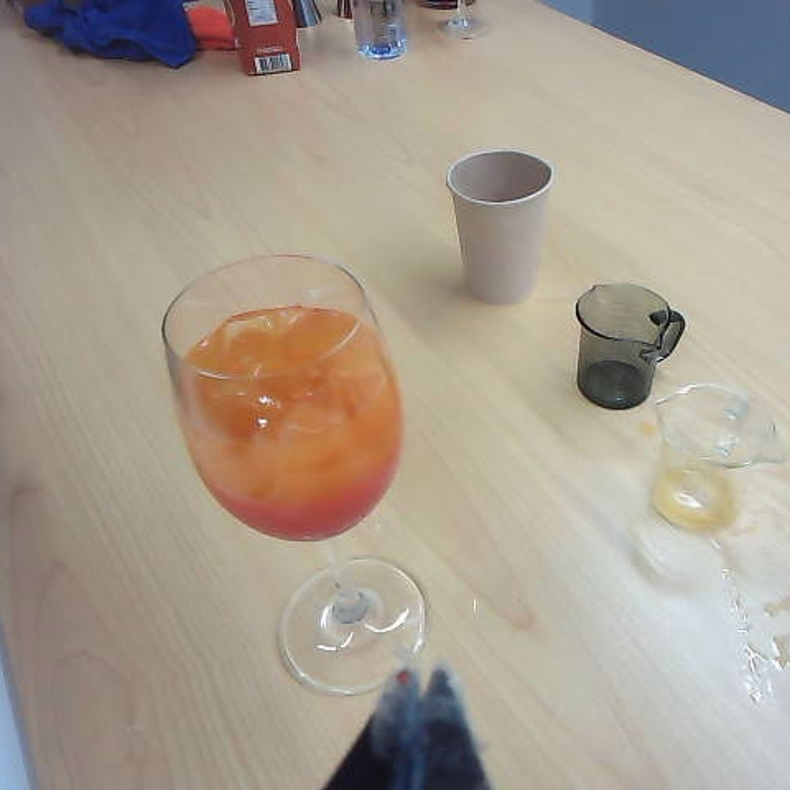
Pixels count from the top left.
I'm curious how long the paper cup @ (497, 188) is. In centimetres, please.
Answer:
Somewhere around 11.1 centimetres.
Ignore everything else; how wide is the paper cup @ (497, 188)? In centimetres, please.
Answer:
That'd be about 6.0 centimetres.
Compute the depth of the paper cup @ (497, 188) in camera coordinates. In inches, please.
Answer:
Around 21.9 inches.
